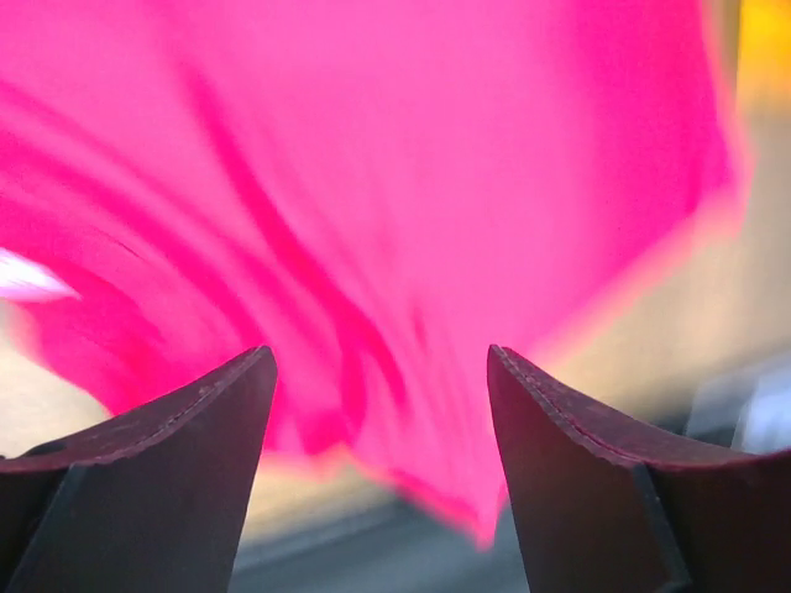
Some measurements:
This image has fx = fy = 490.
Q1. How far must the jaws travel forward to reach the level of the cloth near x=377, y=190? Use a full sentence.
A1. The forward distance from the fingertips along the approach axis to the cloth near x=377, y=190 is 18.4 centimeters.

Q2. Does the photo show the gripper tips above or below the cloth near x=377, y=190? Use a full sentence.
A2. In the photo, the gripper tips are below the cloth near x=377, y=190.

